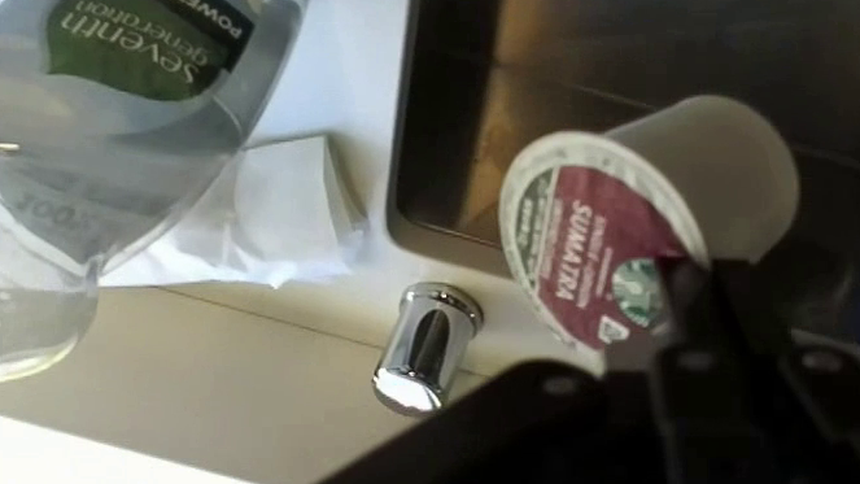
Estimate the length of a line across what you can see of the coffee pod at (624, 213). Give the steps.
Real size: about 6.4 cm
Endpoints: (517, 280), (770, 123)
Size in the image = sqrt((770 - 517)^2 + (280 - 123)^2) = 298 px
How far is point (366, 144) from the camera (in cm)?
44.0
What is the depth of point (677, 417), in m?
0.110
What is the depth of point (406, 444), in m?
0.108
